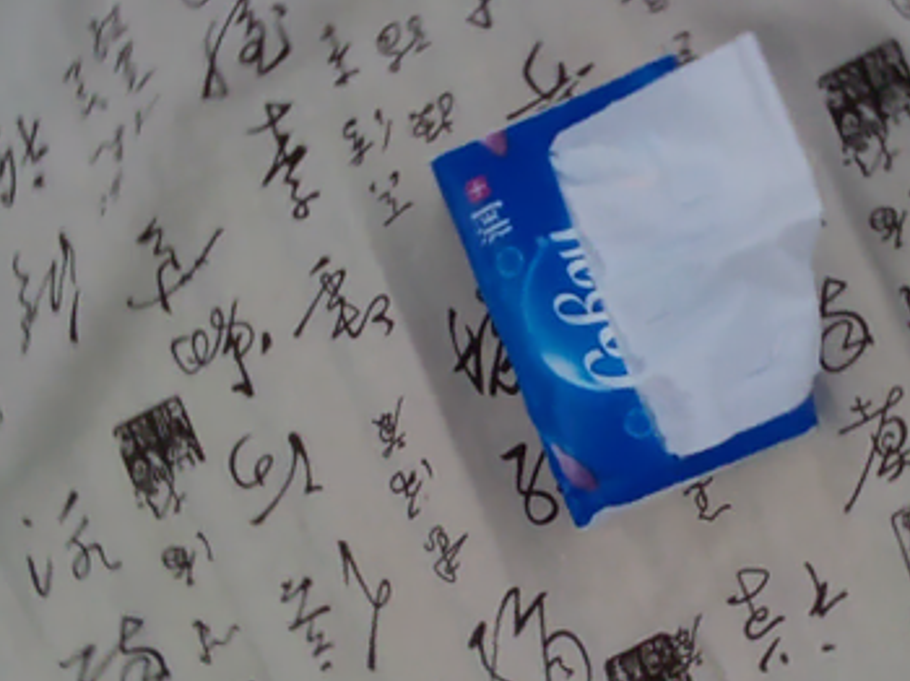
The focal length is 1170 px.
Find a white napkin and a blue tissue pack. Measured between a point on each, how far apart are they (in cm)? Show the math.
White napkin: pixel (682, 170), depth ≈ 39.0 cm
Blue tissue pack: pixel (614, 466), depth ≈ 39.8 cm
Difference in the image plane ≈ 10.1 cm
Depth difference = 39.8 − 39.0 = 0.8 cm
Total distance = √(difference in the image plane² + depth difference²) = √(10.1² + 0.8²) = 10.1 cm
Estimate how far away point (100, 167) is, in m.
0.469
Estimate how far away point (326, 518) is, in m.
0.461
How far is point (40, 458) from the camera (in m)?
0.474
